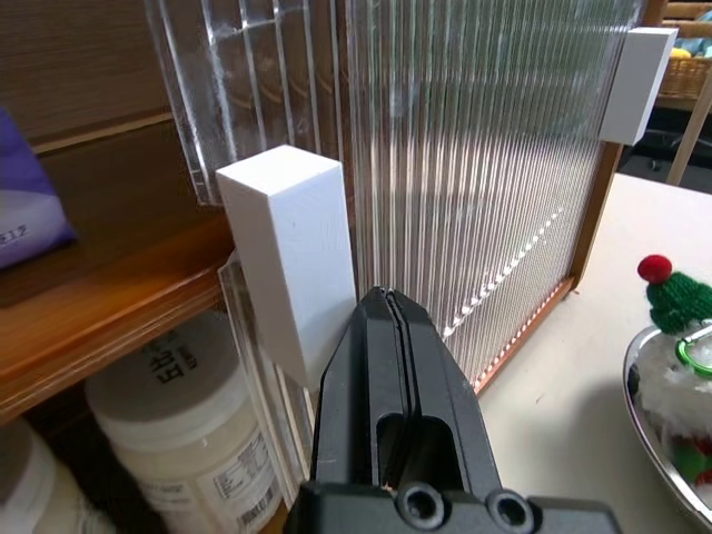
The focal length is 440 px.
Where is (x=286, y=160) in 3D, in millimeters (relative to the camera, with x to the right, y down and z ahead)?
(-13, -20, 83)

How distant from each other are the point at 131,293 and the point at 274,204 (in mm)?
56

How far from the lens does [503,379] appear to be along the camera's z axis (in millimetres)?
277

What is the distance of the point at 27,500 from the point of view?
132 millimetres

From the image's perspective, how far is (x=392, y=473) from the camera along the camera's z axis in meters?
0.073

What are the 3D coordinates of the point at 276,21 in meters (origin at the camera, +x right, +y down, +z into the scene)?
(-0.015, -0.046, 0.081)

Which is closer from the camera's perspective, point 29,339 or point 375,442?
point 375,442

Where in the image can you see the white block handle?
(292, 255)

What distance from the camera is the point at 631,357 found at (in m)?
0.257

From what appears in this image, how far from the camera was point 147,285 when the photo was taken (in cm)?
10.9

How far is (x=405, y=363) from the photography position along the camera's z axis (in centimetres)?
7.8

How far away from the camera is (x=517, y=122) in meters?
0.164

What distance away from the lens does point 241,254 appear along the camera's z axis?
8.5 centimetres

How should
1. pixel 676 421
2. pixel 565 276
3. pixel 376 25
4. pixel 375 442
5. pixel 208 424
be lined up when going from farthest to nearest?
1. pixel 565 276
2. pixel 676 421
3. pixel 208 424
4. pixel 376 25
5. pixel 375 442

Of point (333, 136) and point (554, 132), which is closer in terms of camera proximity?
point (333, 136)

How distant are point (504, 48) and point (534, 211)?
0.094 meters

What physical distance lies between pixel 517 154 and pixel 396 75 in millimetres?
88

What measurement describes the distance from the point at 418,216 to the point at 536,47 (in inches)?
3.07
